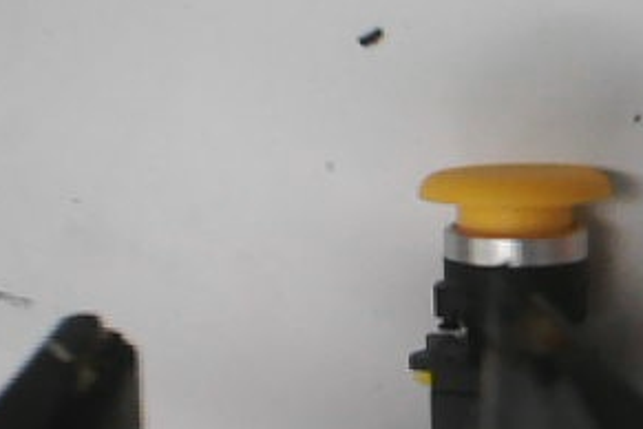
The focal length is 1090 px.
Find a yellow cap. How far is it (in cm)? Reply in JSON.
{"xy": [513, 202], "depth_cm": 21.2}
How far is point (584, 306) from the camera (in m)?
0.222
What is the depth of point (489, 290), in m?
0.216
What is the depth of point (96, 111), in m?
0.269
